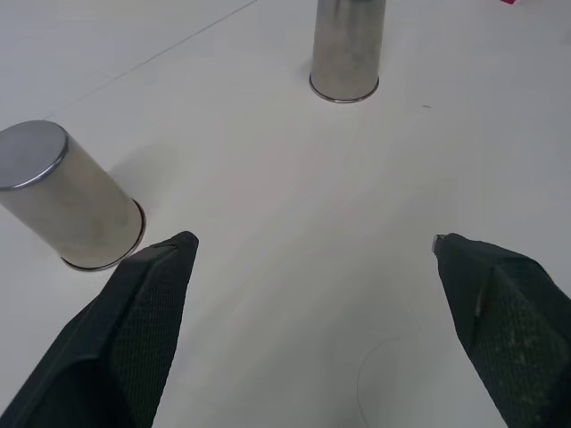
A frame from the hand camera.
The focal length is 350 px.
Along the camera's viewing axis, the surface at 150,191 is 25.2 centimetres out.
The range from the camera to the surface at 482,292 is 7.5 centimetres.
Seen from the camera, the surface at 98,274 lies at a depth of 22.3 centimetres.
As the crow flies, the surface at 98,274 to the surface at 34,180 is 8.3 centimetres.
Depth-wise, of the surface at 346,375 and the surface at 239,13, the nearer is the surface at 346,375.
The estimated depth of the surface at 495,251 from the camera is 7.7 centimetres.
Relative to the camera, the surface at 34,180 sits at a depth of 16.0 centimetres.
